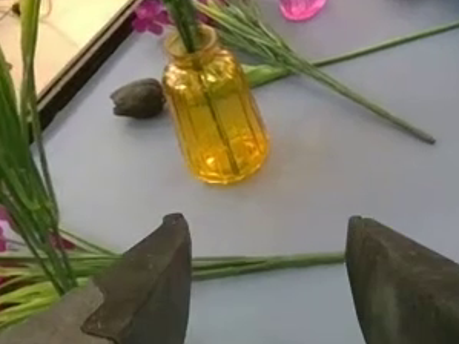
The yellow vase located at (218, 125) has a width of 5.6 centimetres.
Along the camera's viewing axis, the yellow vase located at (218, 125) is 33.8 centimetres out.
